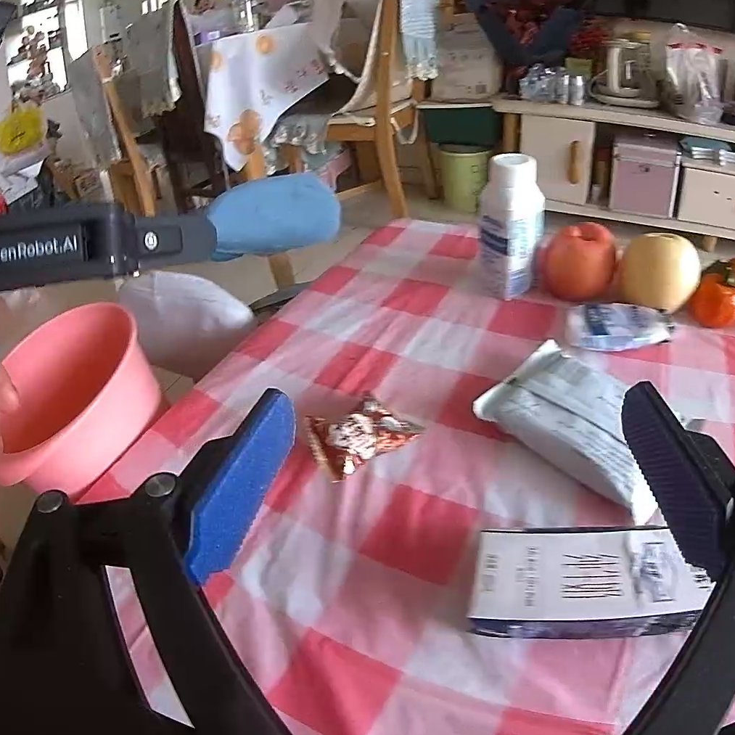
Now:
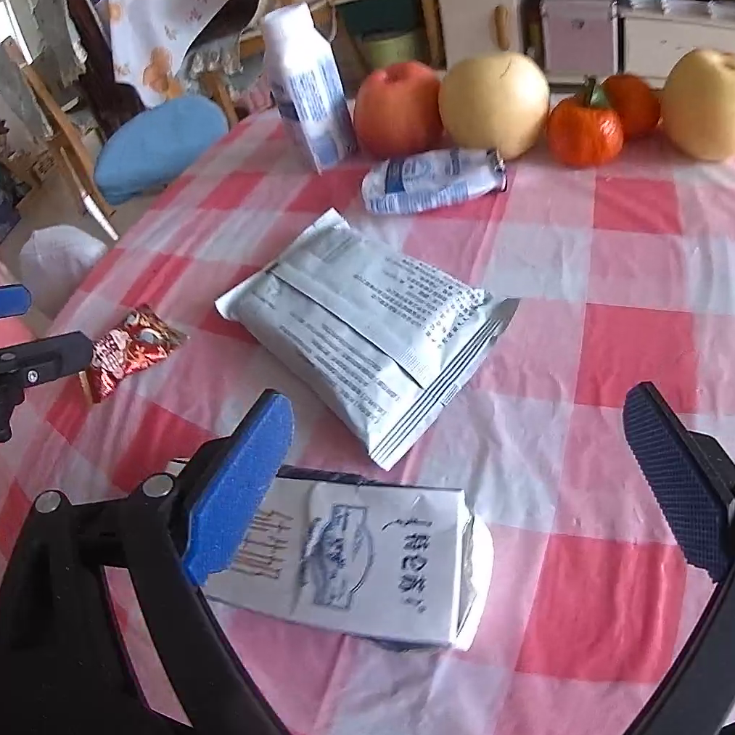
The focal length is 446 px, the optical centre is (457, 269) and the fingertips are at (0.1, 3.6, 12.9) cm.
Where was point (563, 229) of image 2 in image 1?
[709, 373]
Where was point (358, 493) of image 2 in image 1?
[655, 534]
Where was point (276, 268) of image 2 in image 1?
[522, 383]
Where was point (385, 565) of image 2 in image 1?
[683, 572]
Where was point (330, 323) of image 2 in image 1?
[593, 429]
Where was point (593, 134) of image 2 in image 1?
[728, 306]
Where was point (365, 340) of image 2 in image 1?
[621, 442]
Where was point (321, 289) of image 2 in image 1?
[578, 405]
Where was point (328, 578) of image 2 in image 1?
[655, 586]
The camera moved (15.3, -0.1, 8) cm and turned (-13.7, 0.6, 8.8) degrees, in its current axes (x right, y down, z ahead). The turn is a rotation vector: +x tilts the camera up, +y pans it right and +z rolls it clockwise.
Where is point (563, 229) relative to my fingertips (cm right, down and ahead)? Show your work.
Match in image 1: (709, 373)
Lens distortion: too large to triangulate
Depth by eye ≈ 25.5 cm
Right of the camera = (x − centre x) × depth / focal length = (563 − 457) × 25.5 / 446 = 6.1 cm
Down from the camera = (y − centre y) × depth / focal length = (229 − 269) × 25.5 / 446 = -2.3 cm
Offset = (right, down, depth) − fingertips = (6.1, -2.3, 25.5) − (0.1, 3.6, 12.9) = (6.0, -5.9, 12.6) cm
Would closing now pinch that exact spot? no
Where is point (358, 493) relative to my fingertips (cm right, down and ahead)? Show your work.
Match in image 1: (655, 534)
Lens distortion: too large to triangulate
Depth by eye ≈ 13.4 cm
Right of the camera ≈ -3.3 cm
Down from the camera ≈ 7.5 cm
Offset = (right, down, depth) − fingertips = (-3.3, 7.5, 13.4) − (0.1, 3.6, 12.9) = (-3.4, 3.9, 0.5) cm
Would closing now pinch that exact spot? no
